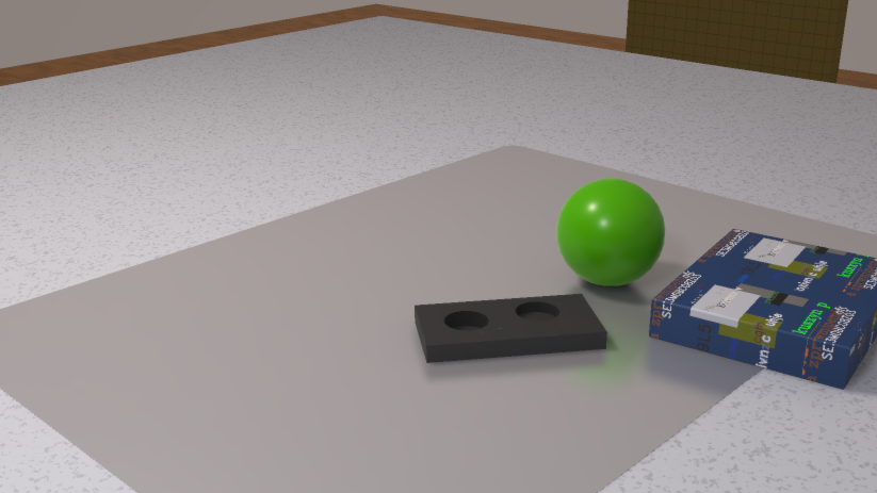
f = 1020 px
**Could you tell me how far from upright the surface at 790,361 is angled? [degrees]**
0 deg

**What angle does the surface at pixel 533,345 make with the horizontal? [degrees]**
90 deg

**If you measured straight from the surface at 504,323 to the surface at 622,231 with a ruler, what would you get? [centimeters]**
8 cm

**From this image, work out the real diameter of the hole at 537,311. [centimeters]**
2 cm

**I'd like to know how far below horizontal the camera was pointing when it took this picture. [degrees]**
22 deg

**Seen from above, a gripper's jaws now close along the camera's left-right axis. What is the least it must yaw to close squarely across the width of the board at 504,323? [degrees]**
82 deg

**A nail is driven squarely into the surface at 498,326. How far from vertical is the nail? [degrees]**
0 deg

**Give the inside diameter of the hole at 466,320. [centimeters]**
2 cm

